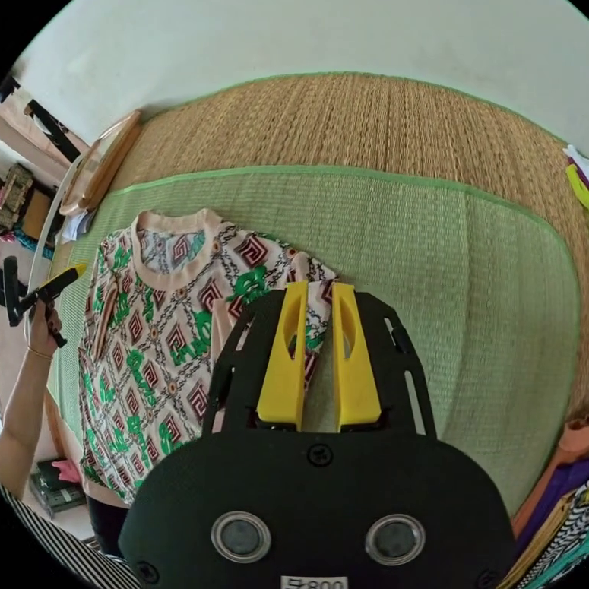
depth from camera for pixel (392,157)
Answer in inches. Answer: The camera is 8.2 inches from pixel (392,157).
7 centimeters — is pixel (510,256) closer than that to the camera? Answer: no
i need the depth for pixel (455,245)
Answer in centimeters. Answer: Roughly 17.3 centimeters from the viewpoint.
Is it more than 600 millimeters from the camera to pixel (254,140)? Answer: no
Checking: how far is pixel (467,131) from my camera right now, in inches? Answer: It's about 7.1 inches away.
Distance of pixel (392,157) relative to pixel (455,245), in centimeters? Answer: About 13.1 centimeters.
